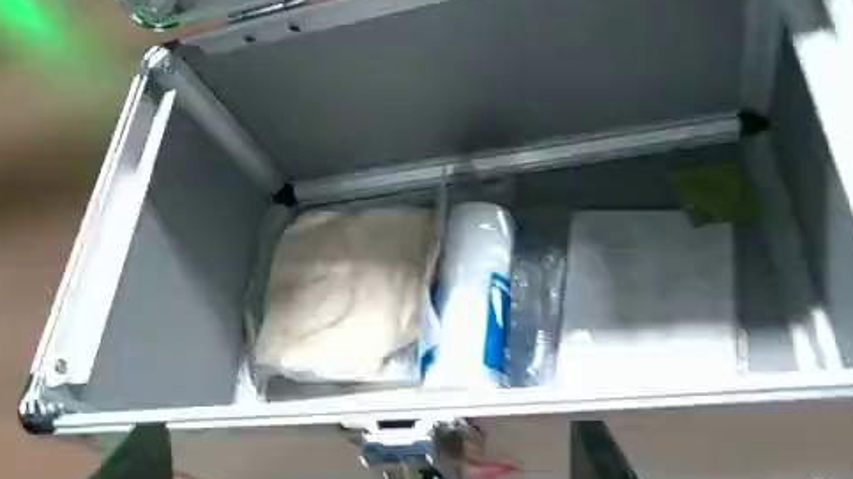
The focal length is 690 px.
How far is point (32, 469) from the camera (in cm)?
34.0
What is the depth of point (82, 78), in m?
0.518
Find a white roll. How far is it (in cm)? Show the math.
Pixel: (465, 350)
Edge pixels: (437, 293), (510, 298)
Span in the image = sqrt((510 - 437)^2 + (298 - 293)^2) = 73 px
Actual span: about 2.9 cm
Depth = focal length * actual span / span in the image = 690 * 2.9 / 73 = 27.4 cm
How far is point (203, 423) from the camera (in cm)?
18.3
